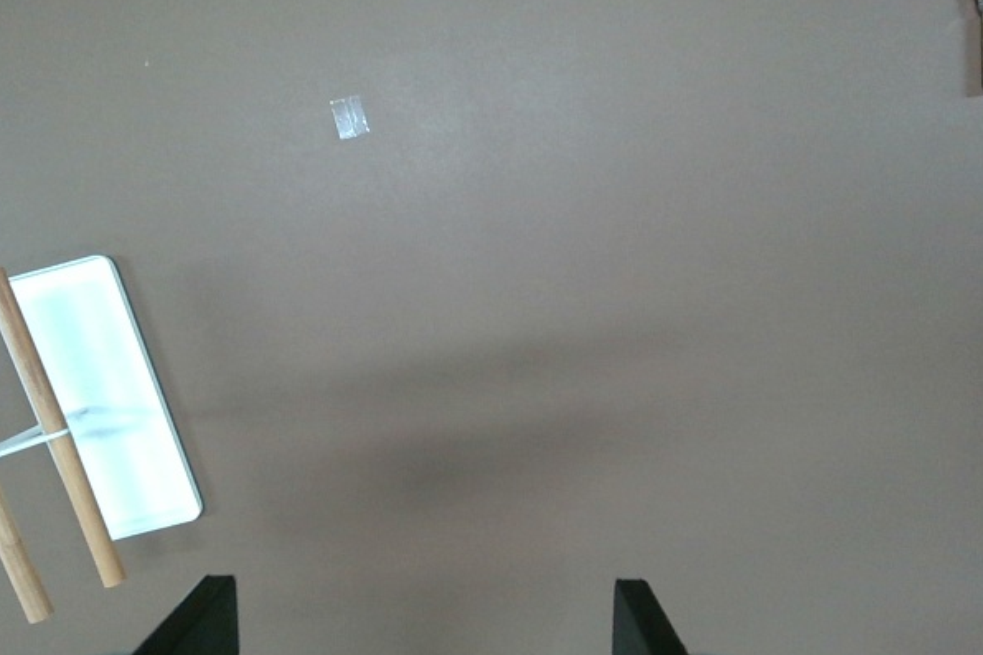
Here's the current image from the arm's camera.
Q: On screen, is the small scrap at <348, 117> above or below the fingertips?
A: above
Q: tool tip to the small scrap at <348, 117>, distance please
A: 0.433 m
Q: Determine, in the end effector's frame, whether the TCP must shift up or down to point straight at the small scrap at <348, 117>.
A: up
